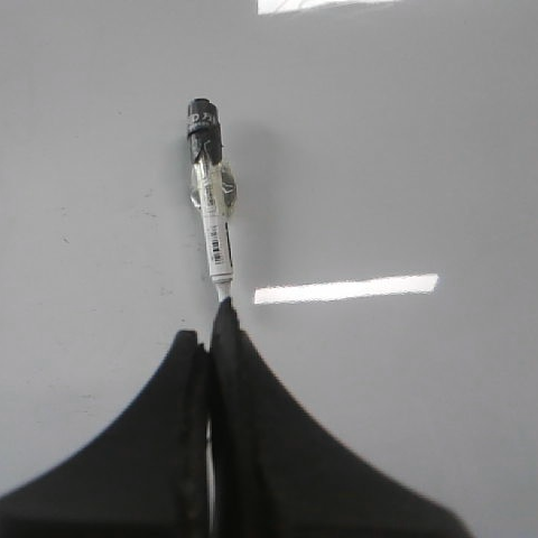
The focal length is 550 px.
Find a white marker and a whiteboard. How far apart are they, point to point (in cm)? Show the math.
White marker: at (215, 230), depth ≈ 33.8 cm
Whiteboard: at (24, 168), depth ≈ 36.5 cm
Offset across the image ≈ 13.3 cm
Depth offset = 36.5 − 33.8 = 2.7 cm
Straight-line distance = √(offset across the image² + depth offset²) = √(13.3² + 2.7²) = 13.6 cm
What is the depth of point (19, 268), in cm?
35.5
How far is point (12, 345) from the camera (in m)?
0.347
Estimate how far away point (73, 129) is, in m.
0.371
